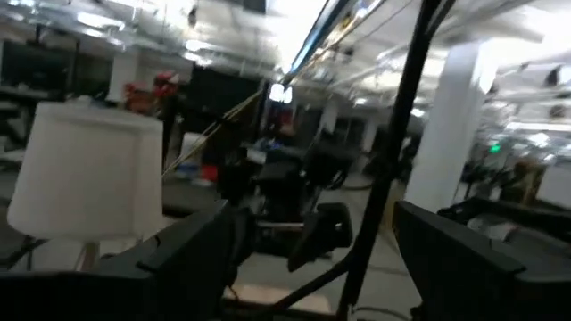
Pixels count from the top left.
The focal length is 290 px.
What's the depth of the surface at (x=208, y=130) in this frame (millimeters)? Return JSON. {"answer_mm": 1442}
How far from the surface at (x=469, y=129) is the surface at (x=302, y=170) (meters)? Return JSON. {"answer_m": 3.51}
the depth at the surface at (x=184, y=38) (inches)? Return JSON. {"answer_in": 169}
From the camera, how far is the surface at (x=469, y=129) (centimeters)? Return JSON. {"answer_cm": 322}
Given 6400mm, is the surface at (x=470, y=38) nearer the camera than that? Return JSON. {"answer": true}
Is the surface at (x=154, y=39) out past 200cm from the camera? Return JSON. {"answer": true}
